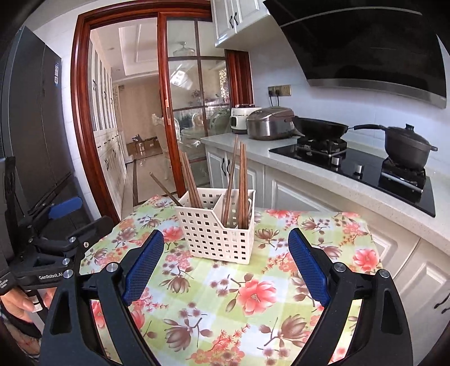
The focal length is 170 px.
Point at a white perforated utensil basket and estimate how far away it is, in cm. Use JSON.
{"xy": [211, 240], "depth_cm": 34.3}
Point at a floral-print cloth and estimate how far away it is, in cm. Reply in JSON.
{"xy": [200, 310], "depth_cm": 25.8}
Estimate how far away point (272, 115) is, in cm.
99.6
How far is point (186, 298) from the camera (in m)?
0.284
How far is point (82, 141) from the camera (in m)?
0.968
